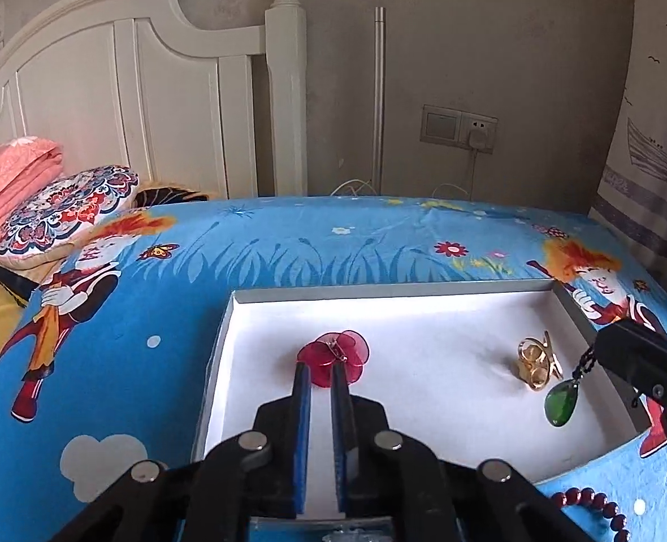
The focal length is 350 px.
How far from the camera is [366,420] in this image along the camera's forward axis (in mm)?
86

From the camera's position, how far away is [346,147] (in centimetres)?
79.7

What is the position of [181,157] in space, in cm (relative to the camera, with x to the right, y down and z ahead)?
(-39.5, -30.2, 82.3)

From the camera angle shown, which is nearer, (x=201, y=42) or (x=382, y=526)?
(x=382, y=526)

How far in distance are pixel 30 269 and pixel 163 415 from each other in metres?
0.562

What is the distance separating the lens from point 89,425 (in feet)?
0.606

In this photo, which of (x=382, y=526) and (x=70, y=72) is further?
(x=70, y=72)

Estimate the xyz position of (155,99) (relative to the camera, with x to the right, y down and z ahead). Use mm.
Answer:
(-455, -451, 740)

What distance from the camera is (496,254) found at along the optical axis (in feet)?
1.253

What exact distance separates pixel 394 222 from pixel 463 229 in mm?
92

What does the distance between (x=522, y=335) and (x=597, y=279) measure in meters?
0.195

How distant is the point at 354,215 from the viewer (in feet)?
1.449

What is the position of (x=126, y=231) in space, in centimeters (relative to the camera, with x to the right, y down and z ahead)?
(-26.9, -5.5, 39.8)

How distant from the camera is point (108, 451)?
172 mm

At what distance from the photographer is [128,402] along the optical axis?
20.5 centimetres

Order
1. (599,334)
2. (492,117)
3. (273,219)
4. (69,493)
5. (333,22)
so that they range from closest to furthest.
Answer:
(599,334), (69,493), (273,219), (333,22), (492,117)

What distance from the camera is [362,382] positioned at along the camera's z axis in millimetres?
227

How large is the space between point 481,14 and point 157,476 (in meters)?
0.874

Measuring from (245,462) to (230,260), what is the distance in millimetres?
304

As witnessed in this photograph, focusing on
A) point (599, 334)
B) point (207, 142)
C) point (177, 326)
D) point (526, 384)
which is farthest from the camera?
point (207, 142)

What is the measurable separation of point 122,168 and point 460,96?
2.610 ft

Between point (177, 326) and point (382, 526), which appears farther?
point (177, 326)

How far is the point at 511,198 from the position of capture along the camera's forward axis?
0.778m
